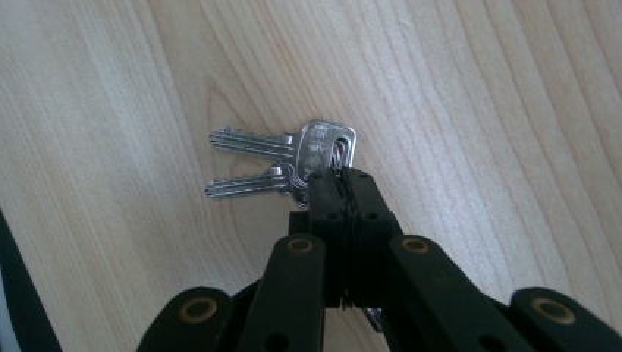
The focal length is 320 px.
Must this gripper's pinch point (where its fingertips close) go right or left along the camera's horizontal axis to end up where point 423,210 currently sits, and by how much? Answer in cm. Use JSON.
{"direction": "right", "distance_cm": 3.3}

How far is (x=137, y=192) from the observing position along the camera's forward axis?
0.12 m

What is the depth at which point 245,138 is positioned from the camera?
120 mm

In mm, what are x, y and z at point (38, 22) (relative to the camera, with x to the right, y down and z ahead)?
(-106, -60, 124)

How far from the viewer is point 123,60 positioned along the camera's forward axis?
12.3cm

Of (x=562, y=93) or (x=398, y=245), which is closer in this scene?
(x=398, y=245)

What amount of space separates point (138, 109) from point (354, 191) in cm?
9.1

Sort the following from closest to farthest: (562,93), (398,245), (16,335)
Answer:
(398,245)
(562,93)
(16,335)

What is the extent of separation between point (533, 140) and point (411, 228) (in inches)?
2.10

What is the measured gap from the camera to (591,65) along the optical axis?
111mm

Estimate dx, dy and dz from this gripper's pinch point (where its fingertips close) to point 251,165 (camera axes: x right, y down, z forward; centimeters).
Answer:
(-3.1, -1.1, 0.8)

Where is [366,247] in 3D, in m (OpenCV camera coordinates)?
(0.014, 0.018, 0.079)

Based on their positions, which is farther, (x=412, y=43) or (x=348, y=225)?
(x=412, y=43)

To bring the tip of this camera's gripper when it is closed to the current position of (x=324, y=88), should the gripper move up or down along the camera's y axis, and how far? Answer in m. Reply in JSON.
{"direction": "up", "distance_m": 0.039}

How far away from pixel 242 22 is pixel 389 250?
97mm

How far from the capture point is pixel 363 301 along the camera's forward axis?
0.08 meters

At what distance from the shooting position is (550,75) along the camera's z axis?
0.366ft

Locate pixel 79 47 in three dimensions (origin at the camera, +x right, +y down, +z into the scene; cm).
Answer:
(-9.0, -5.0, 12.4)

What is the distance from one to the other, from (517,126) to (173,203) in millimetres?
131

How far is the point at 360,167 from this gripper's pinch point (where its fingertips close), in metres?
0.01

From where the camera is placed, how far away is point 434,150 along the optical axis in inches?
4.56

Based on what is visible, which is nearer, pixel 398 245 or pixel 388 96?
pixel 398 245

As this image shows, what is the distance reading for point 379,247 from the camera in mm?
79

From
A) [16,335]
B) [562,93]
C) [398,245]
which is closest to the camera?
[398,245]

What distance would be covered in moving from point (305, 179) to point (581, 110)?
0.10m

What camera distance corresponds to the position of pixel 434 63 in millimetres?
114

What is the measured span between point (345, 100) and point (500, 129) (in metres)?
0.06
